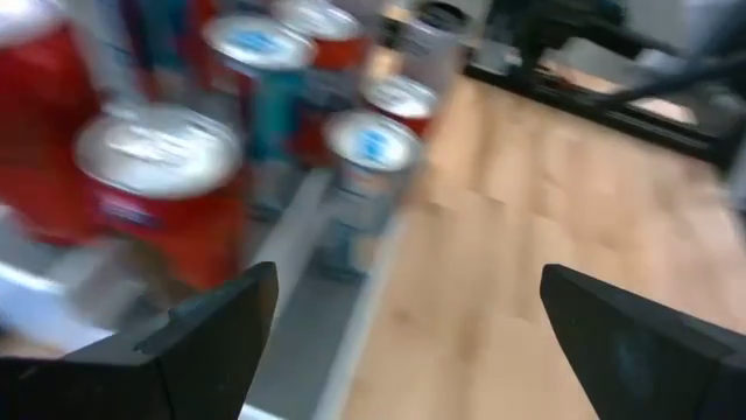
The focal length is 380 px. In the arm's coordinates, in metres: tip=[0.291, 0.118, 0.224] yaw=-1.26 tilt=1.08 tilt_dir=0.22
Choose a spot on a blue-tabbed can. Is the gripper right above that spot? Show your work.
Blue-tabbed can: pixel (262, 50)
Going straight down, the gripper lands: below the picture
Error right in the picture ≈ -0.071 m
Error up in the picture ≈ 0.145 m
Picture right, in the arm's axes = (cos(yaw), sin(yaw)) = (cos(-1.26), sin(-1.26)) = (0.306, -0.952)
Picture up, in the arm's axes = (-sin(yaw), cos(yaw)) = (0.952, 0.306)
Move = error right × picture right + error up × picture up = -0.071 × (0.306, -0.952) + 0.145 × (0.952, 0.306) = (0.116, 0.112) m
Target = tip + move = (0.291, 0.118) + (0.116, 0.112) = (0.407, 0.230) m
Length of the move = √(0.116² + 0.112²) = 0.161 m
Lined up (within 0.02 m)? 0.161 ≥ 0.02, so no
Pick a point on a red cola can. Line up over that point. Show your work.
Red cola can: pixel (159, 155)
Going straight down, the gripper lands: below the picture
Error right in the picture ≈ -0.098 m
Error up in the picture ≈ 0.063 m
Picture right, in the arm's axes = (cos(yaw), sin(yaw)) = (cos(-1.26), sin(-1.26)) = (0.306, -0.952)
Picture up, in the arm's axes = (-sin(yaw), cos(yaw)) = (0.952, 0.306)
Move = error right × picture right + error up × picture up = -0.098 × (0.306, -0.952) + 0.063 × (0.952, 0.306) = (0.030, 0.113) m
Target = tip + move = (0.291, 0.118) + (0.030, 0.113) = (0.321, 0.231) m
Length of the move = √(0.030² + 0.113²) = 0.117 m
Already lined up (within 0.02 m)? 0.117 ≥ 0.02, so no
